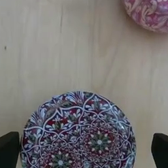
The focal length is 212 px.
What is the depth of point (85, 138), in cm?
10.6
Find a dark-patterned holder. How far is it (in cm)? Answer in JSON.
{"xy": [78, 150], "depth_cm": 10.6}
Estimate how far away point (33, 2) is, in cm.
14.7
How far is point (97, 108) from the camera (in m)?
0.105
